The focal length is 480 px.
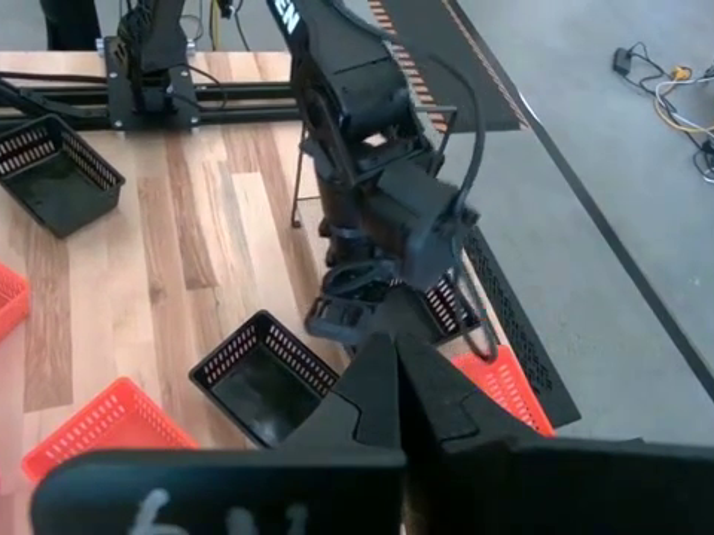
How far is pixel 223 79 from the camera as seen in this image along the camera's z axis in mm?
813

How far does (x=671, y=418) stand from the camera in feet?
5.495

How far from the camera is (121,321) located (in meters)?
0.555

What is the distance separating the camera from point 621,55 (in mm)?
2953

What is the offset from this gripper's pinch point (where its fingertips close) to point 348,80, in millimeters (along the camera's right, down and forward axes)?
(-13, -148, 223)

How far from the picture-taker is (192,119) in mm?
721

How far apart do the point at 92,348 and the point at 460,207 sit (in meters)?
0.437

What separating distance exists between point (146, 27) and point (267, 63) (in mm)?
302

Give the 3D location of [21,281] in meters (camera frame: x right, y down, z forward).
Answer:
(-0.359, 0.015, 0.498)

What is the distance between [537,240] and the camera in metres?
1.991

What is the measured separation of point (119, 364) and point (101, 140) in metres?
0.353

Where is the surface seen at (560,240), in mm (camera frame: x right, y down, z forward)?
(841, -114, 2022)

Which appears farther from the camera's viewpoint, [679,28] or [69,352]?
[679,28]

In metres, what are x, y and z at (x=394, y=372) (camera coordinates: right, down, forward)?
(0.007, 0.018, 0.084)

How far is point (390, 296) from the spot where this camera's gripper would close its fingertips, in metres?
0.502

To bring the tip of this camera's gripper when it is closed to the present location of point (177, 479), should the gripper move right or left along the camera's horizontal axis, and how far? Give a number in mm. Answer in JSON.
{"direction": "left", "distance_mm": 20}

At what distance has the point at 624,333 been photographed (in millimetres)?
1831

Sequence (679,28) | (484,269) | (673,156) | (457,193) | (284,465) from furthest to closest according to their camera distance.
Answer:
1. (679,28)
2. (673,156)
3. (484,269)
4. (457,193)
5. (284,465)

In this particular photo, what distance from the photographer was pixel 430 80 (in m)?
2.410

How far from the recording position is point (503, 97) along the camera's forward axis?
249.1 cm

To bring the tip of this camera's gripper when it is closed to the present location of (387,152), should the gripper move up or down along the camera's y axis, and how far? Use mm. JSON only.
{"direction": "up", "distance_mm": 105}

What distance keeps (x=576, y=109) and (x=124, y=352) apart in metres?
2.672

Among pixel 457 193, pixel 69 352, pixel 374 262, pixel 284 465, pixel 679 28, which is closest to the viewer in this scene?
pixel 284 465

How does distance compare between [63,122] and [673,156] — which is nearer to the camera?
[63,122]

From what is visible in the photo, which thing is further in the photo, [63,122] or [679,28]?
[679,28]

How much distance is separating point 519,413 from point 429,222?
0.965 ft

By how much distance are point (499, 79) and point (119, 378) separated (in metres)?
2.559
